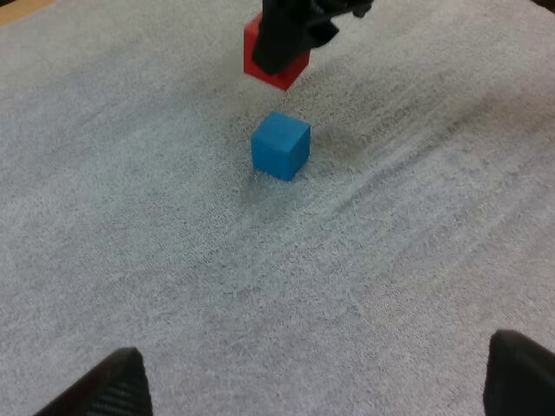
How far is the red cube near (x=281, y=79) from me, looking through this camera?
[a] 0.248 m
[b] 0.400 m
b
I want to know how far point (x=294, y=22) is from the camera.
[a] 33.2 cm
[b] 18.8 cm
a
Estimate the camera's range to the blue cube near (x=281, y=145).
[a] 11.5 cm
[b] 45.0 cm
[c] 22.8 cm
b
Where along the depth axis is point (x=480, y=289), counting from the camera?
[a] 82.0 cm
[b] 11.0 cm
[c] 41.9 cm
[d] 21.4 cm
c
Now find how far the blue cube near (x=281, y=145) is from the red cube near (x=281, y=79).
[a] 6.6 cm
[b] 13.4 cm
a
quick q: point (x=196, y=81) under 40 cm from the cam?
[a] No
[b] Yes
a
